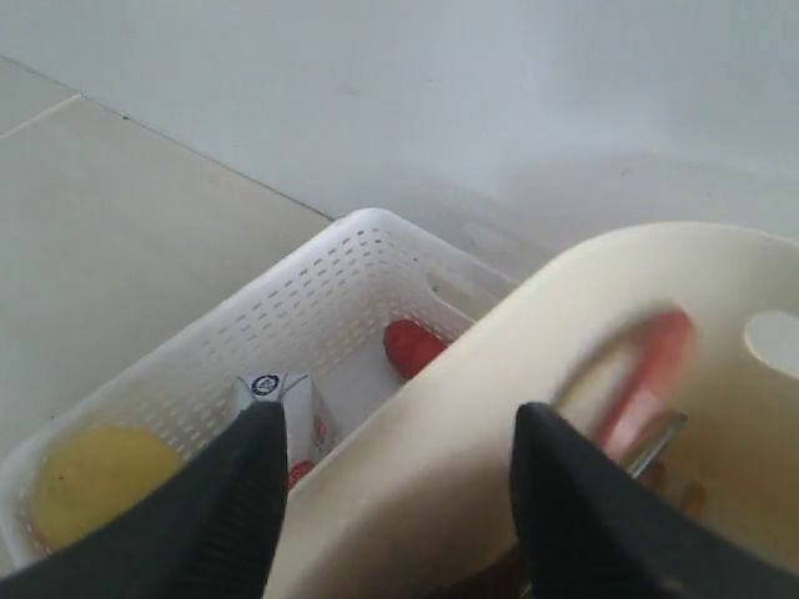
How far are the tips of the gripper jaws from the spoon near [643, 373], in centimeters? Write numbers in words.
Answer: fifteen centimetres
From the TCP, which is closer: the carton near [300, 422] or the bin near [499, 411]?
Answer: the bin
